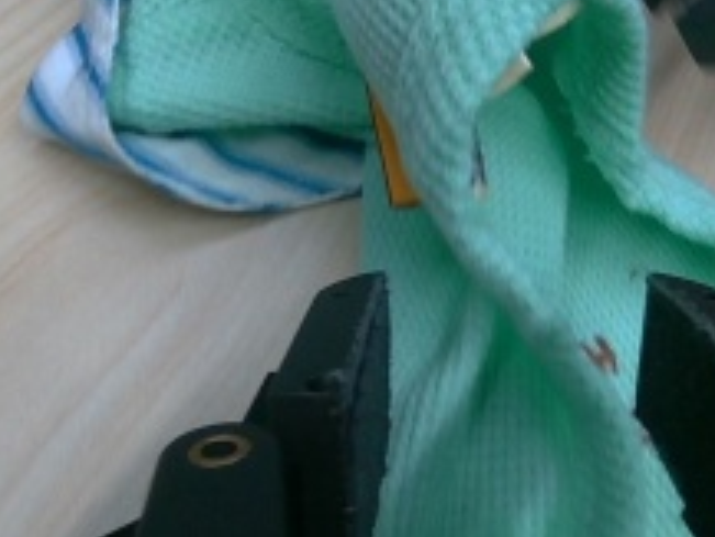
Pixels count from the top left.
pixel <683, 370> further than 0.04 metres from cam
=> Yes.
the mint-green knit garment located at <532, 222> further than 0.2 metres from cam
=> No.
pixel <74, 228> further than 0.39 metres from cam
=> No.
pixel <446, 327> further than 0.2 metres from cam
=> No.
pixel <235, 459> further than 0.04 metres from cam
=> Yes.
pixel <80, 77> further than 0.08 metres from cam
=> Yes.
